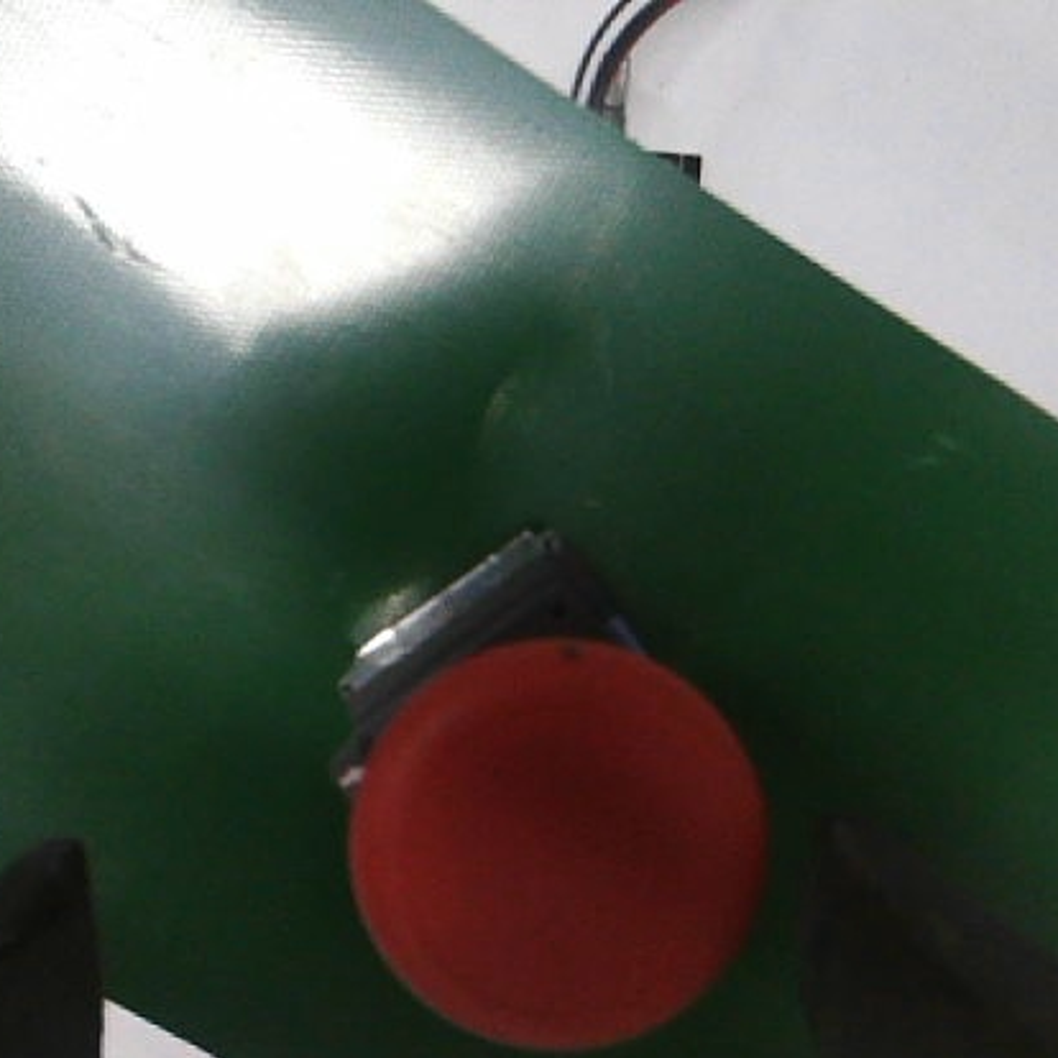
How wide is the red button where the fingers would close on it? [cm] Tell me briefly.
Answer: Close to 4.4 cm.
